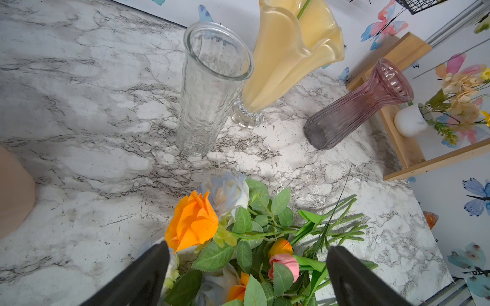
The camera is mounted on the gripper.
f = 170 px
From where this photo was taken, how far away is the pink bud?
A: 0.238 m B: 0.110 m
A

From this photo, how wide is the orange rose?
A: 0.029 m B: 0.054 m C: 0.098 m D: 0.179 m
B

